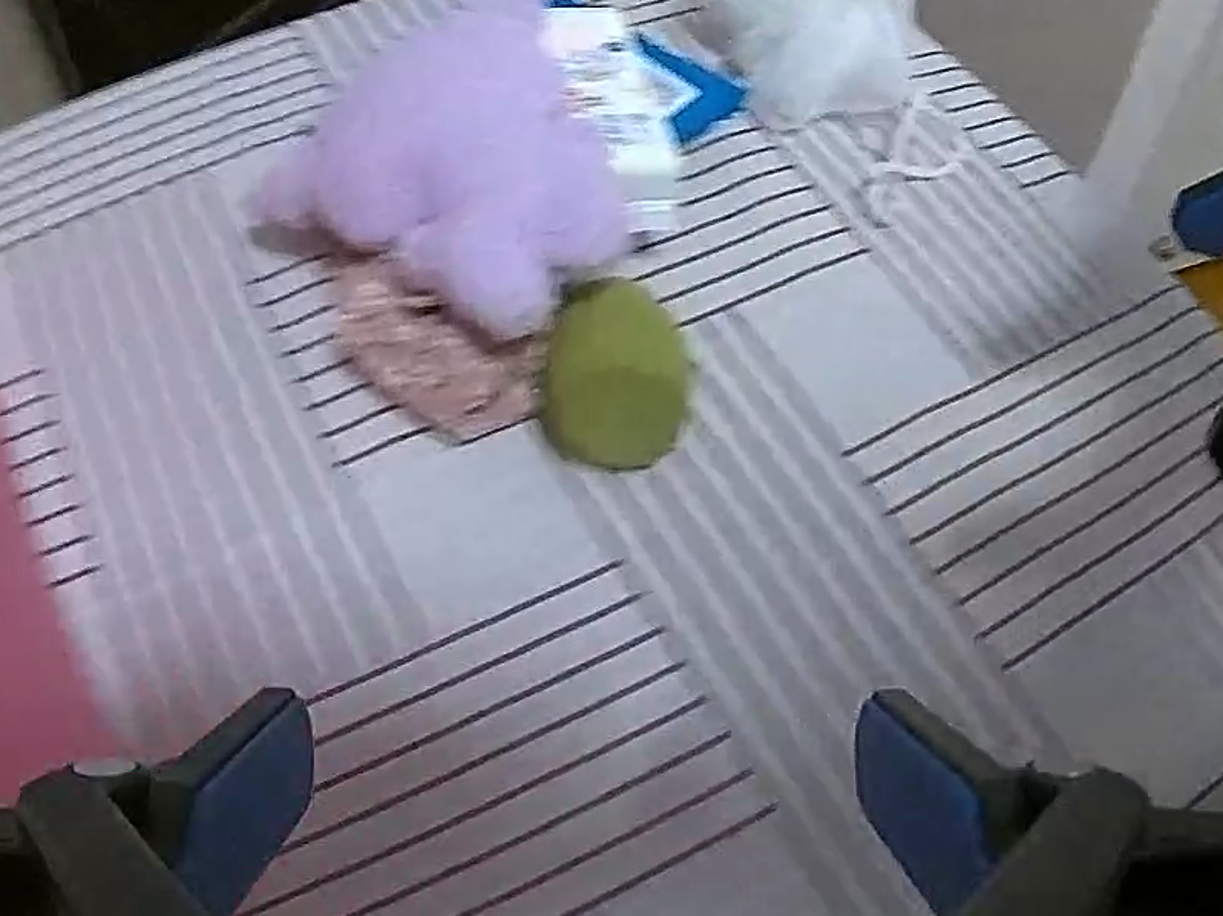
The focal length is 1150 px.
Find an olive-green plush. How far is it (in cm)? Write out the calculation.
Pixel: (618, 395)
Edge pixels: (608, 472), (628, 280)
Size in the image = sqrt((628 - 608)^2 + (472 - 280)^2) = 193 px
Actual size: about 5.1 cm
Distance = focal length * actual size / size in the image = 1150 * 5.1 / 193 = 30.4 cm
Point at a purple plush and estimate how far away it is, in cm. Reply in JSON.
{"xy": [462, 189], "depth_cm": 27.8}
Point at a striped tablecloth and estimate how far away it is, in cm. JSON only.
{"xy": [714, 602], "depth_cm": 28.8}
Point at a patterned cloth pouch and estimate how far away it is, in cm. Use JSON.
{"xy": [431, 365], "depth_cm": 29.9}
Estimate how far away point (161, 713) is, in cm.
26.7
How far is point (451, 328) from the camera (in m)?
0.300
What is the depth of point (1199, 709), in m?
0.269
